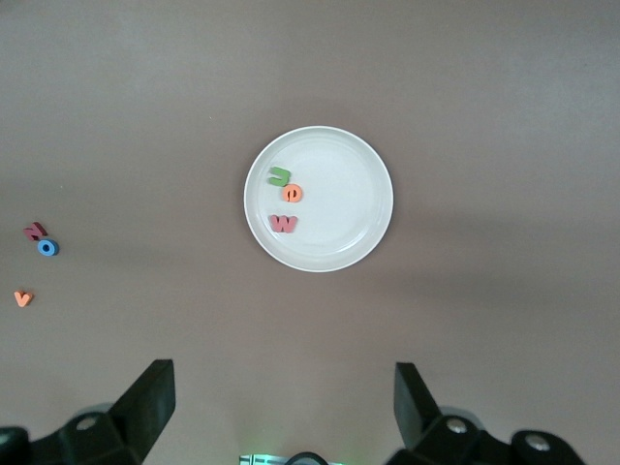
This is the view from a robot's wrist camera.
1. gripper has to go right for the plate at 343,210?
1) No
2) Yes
2
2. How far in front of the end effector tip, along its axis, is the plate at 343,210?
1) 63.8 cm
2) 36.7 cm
2
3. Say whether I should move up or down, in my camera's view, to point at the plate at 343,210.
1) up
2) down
1
